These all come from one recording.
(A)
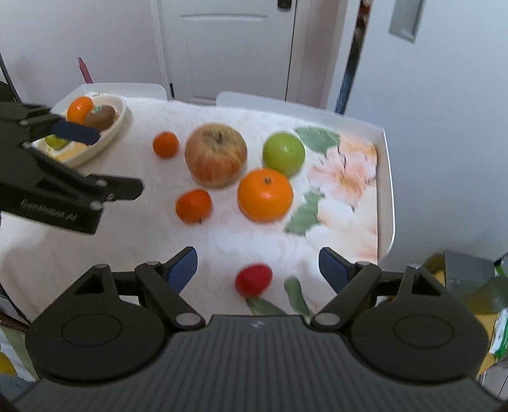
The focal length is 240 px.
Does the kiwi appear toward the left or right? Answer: left
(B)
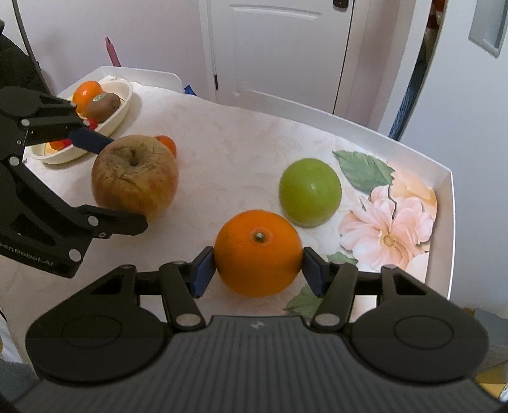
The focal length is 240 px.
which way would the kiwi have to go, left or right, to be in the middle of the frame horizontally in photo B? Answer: right
